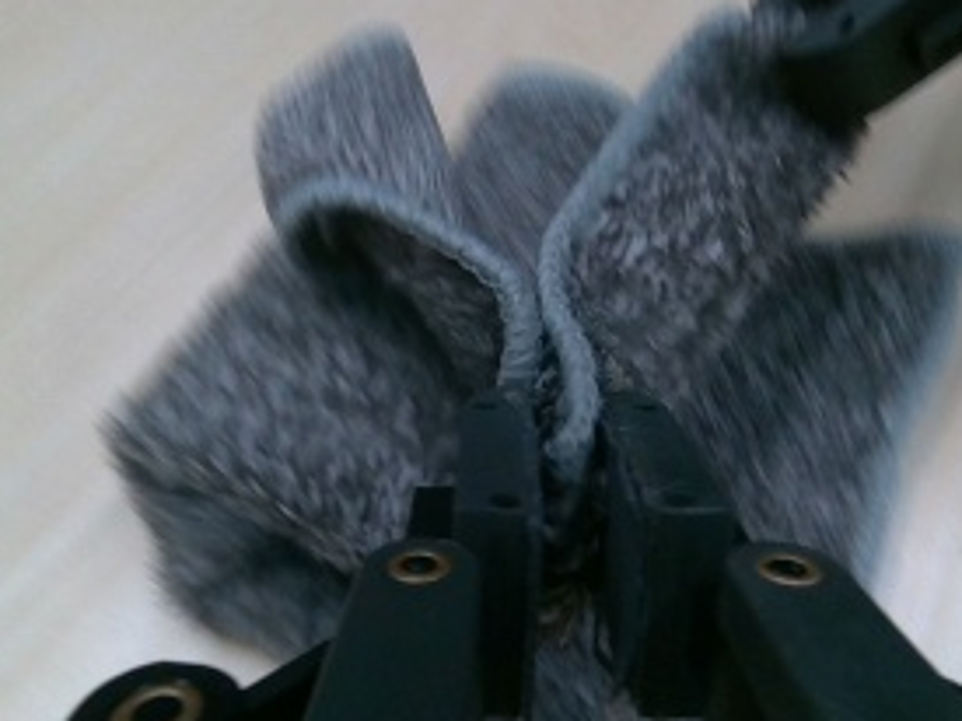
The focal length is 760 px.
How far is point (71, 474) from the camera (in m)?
0.17
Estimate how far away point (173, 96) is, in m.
0.25
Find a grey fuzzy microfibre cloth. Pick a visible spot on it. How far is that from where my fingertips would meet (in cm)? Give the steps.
Where the fingertips would meet: pixel (562, 456), depth ≈ 11.2 cm
Grey fuzzy microfibre cloth: pixel (561, 264), depth ≈ 13.6 cm
Forward = object depth - fingertip depth = 13.6 - 11.2 = 2.4 cm
Right of the fingertips ≈ 0.2 cm
Down from the fingertips ≈ -3.3 cm
Total distance = sqrt(forward^2 + right^2 + down^2) = sqrt(2.4^2 + 0.2^2 + (-3.3)^2) = 4.1 cm
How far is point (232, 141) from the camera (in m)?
0.23
